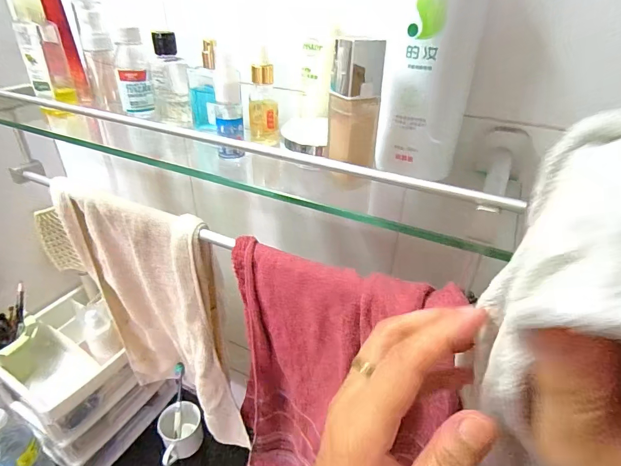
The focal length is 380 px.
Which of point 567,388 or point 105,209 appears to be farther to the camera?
point 105,209

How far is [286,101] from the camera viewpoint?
0.373 metres

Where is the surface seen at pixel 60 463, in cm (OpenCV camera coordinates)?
(-45.0, 41.5, 68.7)

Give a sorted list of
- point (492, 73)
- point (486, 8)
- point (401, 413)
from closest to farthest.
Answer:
1. point (401, 413)
2. point (486, 8)
3. point (492, 73)

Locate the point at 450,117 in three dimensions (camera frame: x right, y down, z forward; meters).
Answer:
(0.110, -0.090, 0.299)

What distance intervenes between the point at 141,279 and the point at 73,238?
103 mm

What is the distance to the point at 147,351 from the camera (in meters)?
0.662

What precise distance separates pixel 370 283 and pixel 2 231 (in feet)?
2.068

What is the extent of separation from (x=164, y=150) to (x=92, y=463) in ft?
2.023

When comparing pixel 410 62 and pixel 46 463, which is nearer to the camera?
pixel 410 62

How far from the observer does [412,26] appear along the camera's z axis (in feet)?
0.862

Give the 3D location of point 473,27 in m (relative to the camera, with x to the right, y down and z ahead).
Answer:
(0.114, -0.144, 0.268)

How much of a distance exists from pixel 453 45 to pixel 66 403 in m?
0.726

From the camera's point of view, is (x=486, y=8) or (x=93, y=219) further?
(x=93, y=219)

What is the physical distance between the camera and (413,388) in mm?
171

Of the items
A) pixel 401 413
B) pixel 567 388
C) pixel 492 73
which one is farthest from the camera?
pixel 492 73

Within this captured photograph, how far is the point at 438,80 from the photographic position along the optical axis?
275 millimetres

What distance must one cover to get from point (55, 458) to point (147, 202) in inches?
19.79

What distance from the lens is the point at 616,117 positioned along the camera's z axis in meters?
0.105

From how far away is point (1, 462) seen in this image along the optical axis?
25.97 inches

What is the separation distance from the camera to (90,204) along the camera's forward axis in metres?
0.446

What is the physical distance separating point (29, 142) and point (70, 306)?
368 millimetres

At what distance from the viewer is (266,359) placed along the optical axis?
0.429 meters
